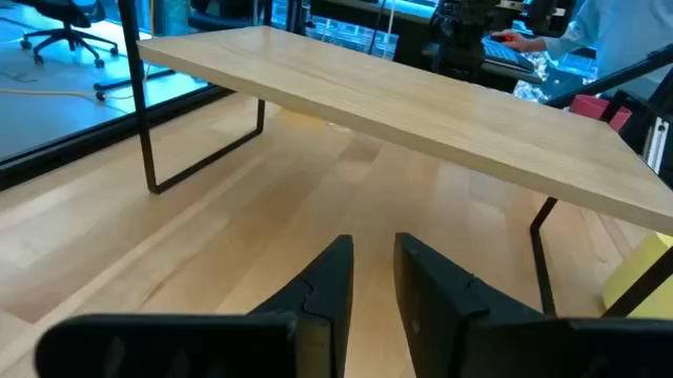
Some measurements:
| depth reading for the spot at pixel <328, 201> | 39 cm. |
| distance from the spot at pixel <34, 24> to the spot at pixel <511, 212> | 289 cm. |
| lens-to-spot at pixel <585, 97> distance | 52 cm. |
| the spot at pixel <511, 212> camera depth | 45 cm. |
